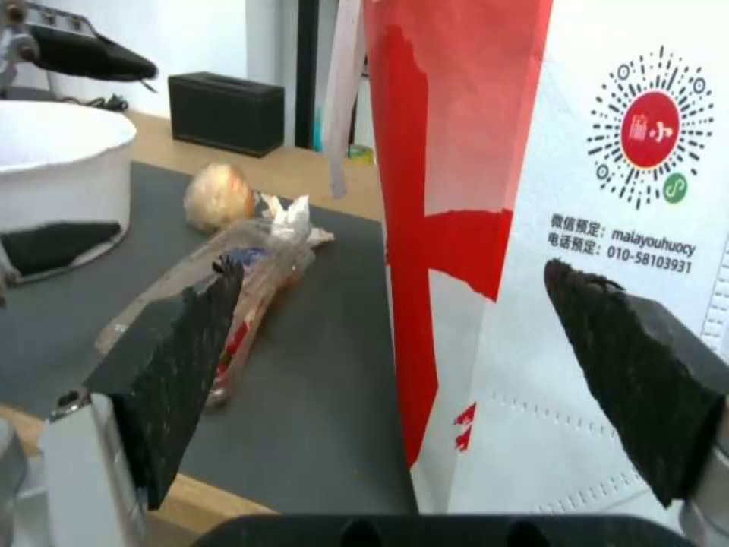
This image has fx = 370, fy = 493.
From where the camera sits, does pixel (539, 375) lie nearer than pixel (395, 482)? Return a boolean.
true

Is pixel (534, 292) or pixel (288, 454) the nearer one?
Comparing pixel (534, 292) and pixel (288, 454), the smaller distance from the camera belongs to pixel (534, 292).

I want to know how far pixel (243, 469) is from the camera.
Pixel (243, 469) is at a depth of 261 mm.

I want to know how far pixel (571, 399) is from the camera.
The z-distance from the camera to pixel (571, 399) is 177 mm.

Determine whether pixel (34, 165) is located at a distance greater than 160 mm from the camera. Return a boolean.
true

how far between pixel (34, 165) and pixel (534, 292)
The real-world distance between pixel (34, 165) and pixel (534, 292) is approximately 413 mm.

